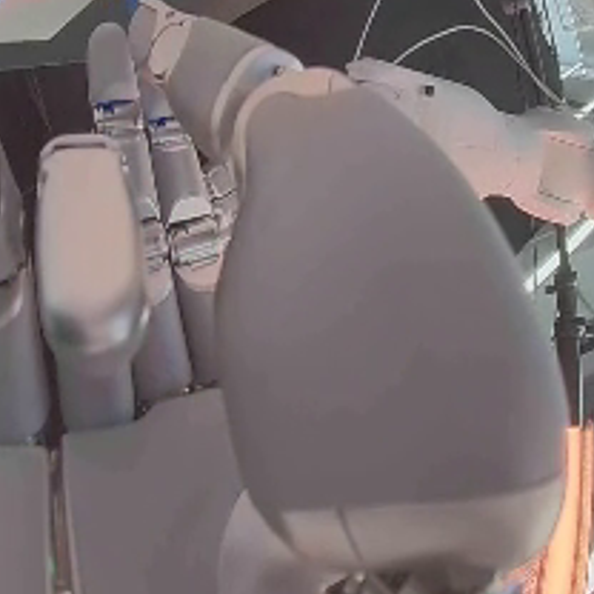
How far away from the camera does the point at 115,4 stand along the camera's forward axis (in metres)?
0.312

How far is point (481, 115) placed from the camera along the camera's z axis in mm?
332

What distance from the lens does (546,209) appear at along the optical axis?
414mm

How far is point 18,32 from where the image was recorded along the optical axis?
0.250m

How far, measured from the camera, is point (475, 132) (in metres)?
0.333

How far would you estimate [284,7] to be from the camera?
0.580m

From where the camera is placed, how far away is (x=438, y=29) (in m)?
0.587
